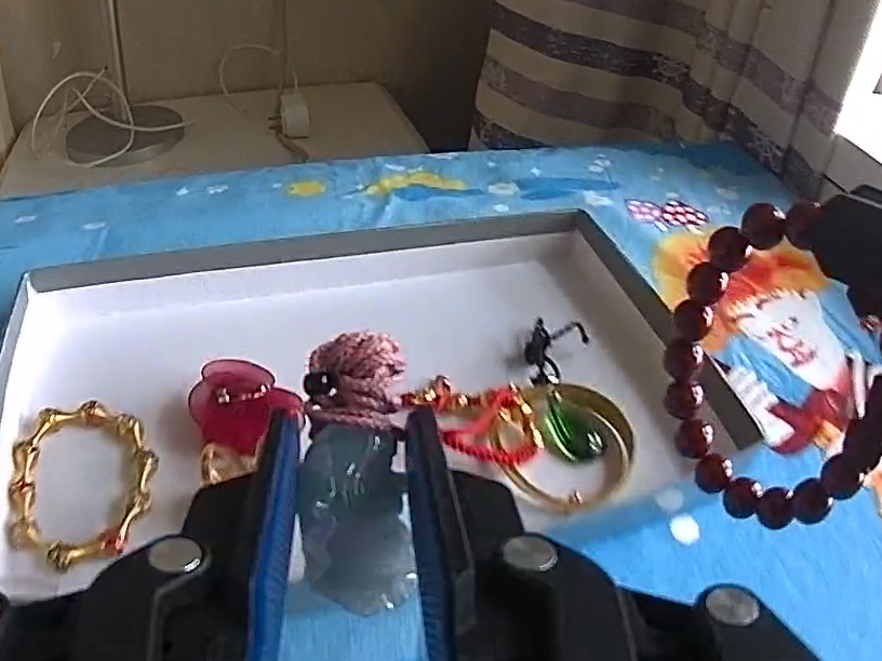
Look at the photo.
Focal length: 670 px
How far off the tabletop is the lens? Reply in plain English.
The camera is at 219 mm.
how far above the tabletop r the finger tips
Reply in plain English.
The drop is 111 mm.
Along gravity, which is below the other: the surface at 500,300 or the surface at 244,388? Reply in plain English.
It's the surface at 500,300.
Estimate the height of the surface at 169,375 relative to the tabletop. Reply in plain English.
It's 0 mm up.
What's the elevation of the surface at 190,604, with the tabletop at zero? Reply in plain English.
Its height is 137 mm.
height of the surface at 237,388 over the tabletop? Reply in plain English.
It's 21 mm up.
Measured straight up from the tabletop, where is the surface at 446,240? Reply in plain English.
Its height is 19 mm.
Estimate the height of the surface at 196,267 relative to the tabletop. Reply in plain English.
Its height is 19 mm.
